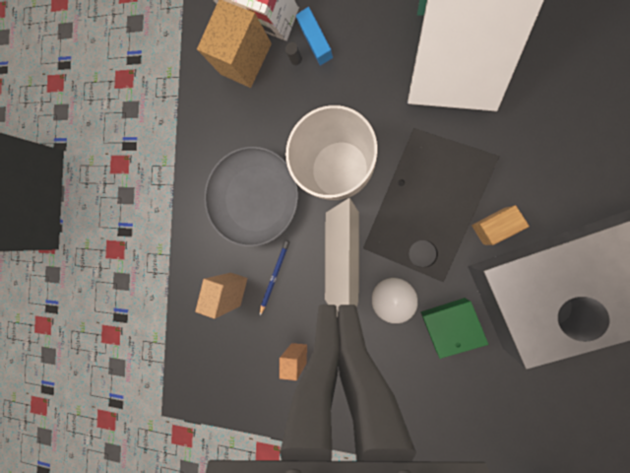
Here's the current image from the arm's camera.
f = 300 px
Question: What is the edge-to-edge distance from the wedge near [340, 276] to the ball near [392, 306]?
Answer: 1.9 centimeters

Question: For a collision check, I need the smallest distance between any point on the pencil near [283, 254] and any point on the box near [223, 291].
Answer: 3.2 centimeters

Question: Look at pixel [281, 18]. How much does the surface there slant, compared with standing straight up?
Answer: 0°

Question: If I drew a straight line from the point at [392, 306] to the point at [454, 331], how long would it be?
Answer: 8.9 centimeters

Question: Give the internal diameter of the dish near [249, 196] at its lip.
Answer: 13.8 centimeters

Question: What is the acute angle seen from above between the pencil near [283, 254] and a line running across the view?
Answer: 69°

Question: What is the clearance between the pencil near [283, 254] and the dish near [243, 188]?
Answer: 1.4 centimeters

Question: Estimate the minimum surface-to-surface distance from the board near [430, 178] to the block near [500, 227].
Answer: 0.6 centimeters

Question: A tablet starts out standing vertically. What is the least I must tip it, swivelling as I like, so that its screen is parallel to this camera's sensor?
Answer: 78°

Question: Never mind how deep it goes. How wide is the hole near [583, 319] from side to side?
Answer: 4.7 centimeters

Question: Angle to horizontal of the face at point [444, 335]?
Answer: 0°

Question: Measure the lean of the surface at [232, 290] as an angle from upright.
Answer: 0°

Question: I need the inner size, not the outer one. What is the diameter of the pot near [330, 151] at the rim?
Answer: 9.9 centimeters

